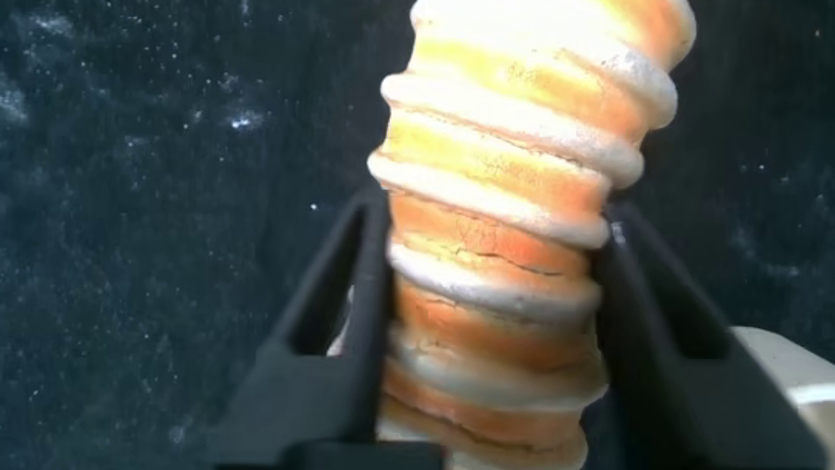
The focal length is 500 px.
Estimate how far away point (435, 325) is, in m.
0.105
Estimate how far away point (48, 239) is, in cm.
12.8
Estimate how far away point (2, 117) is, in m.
0.123
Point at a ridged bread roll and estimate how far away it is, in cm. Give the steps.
Pixel: (523, 171)
Edges: (370, 170), (611, 230)
Size in pixels = √((611 - 370)² + (230 - 170)²) = 248 px
Real size ≈ 5.5 cm
Distance = focal length × real size / size in pixels = 500 × 5.5 / 248 = 11.1 cm
